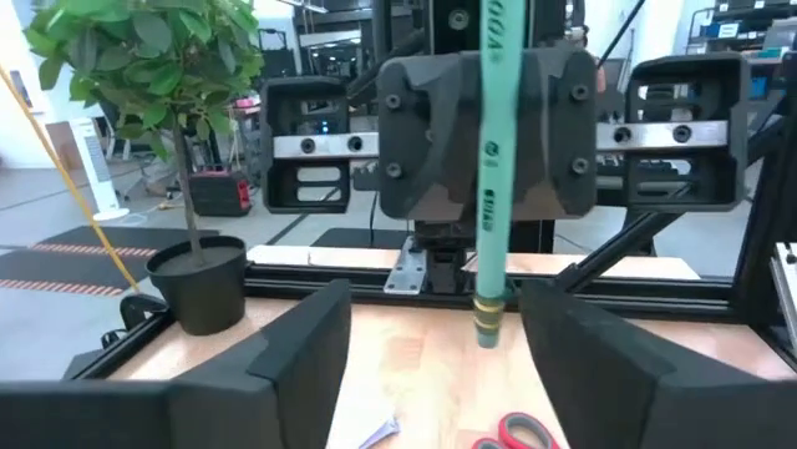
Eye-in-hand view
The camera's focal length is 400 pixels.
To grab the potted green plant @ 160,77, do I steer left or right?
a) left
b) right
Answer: a
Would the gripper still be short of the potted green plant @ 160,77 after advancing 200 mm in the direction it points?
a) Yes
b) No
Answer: a
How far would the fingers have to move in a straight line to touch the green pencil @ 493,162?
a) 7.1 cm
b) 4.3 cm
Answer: b
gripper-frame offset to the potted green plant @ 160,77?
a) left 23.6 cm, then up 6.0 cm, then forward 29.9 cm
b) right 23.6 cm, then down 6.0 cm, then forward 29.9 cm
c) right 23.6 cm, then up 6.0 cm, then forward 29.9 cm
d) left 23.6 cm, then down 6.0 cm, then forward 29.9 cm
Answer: a
